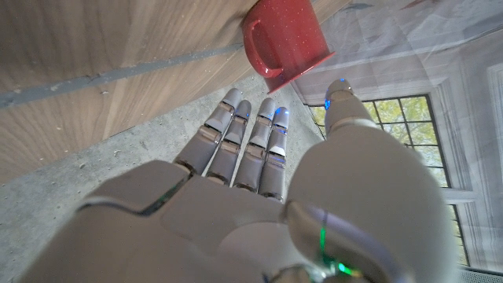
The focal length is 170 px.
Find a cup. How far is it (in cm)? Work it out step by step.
Pixel: (282, 41)
Edges: (247, 55), (316, 20)
Apparent span = sqrt((316 - 247)^2 + (55 - 20)^2) = 77 px
Actual span: about 7.5 cm
Distance = focal length * actual span / apparent span = 170 * 7.5 / 77 = 16.6 cm
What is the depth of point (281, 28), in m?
0.171
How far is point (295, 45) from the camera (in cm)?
17.1
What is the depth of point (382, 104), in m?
0.492
